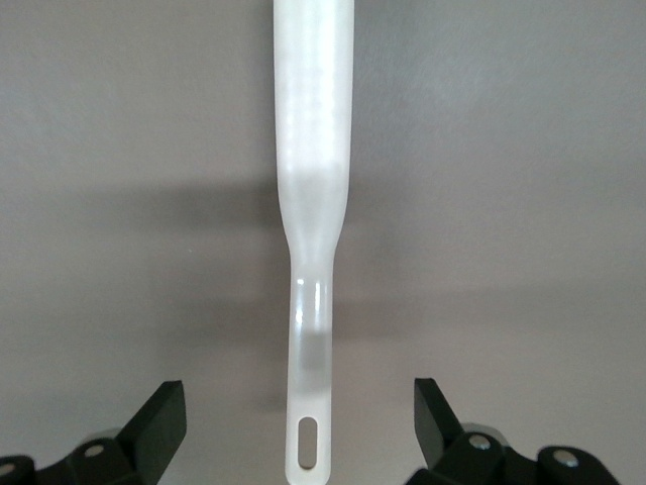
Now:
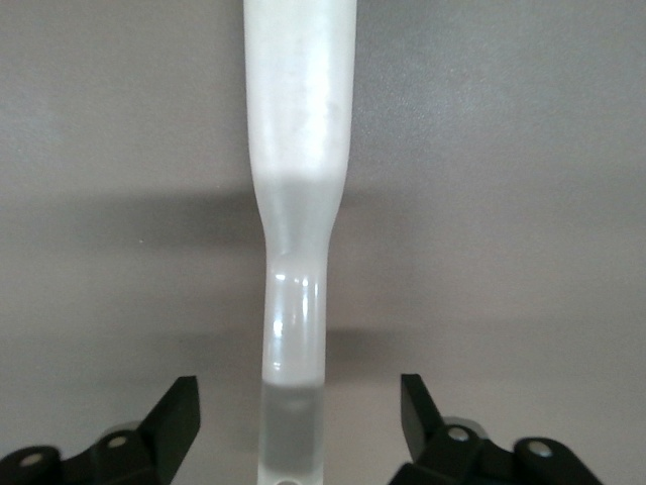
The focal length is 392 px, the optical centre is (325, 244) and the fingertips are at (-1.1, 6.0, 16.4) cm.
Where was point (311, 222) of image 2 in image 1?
[323, 228]
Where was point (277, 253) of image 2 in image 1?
[296, 257]
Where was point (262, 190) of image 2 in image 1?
[285, 195]
